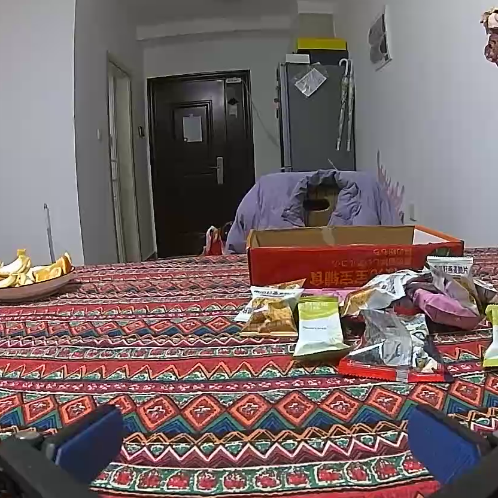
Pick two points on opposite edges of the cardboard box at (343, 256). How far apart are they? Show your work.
Real size ≈ 26.2 cm
Opposite edges: (248, 258), (427, 256)
Size in pixels = √((427 − 248)² + (258 − 256)²) = 179 px
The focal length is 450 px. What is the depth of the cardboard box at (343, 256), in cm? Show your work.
Distance = focal length × real size / size in pixels = 450 × 26.2 / 179 = 65.9 cm
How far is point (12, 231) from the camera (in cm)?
280.0
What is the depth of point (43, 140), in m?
2.65
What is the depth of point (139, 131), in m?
4.46
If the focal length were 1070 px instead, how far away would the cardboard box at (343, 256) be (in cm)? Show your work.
Distance = focal length × real size / size in pixels = 1070 × 26.2 / 179 = 156.6 cm
